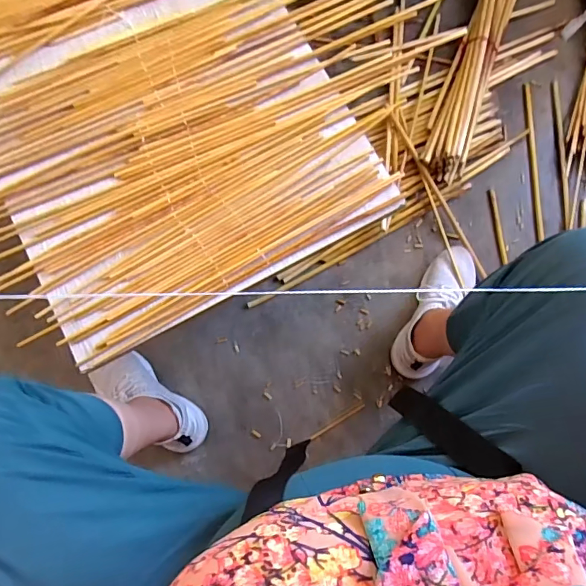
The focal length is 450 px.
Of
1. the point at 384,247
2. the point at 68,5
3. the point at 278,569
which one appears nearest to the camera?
the point at 278,569

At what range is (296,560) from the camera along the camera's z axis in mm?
214

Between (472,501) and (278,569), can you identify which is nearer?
(278,569)

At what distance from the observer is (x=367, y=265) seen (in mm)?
903

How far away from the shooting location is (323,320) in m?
0.874

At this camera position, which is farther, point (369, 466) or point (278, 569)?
point (369, 466)

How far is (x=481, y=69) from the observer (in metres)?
0.938

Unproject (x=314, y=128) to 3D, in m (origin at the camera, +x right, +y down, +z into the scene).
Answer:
(0.030, -0.215, 0.615)

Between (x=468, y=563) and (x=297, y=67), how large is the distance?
62.2cm

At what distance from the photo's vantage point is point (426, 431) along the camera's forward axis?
1.371 ft

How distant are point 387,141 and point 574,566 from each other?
85.7 centimetres

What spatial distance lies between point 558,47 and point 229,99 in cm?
84.7

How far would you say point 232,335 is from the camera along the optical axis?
87.3 centimetres

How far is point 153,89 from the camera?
2.084 feet

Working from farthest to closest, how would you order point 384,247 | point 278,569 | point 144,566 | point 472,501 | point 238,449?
point 384,247
point 238,449
point 144,566
point 472,501
point 278,569

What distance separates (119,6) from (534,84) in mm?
837

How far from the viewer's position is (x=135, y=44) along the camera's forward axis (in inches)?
26.05

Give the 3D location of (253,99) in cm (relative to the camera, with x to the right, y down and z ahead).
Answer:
(-5.1, -25.7, 63.1)

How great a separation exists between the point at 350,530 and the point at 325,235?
1.308 feet

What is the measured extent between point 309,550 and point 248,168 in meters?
0.483

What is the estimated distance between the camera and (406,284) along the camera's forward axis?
89.4 centimetres

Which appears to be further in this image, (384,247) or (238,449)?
(384,247)

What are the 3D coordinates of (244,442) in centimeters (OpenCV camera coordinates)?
(-8.9, 27.7, 82.5)
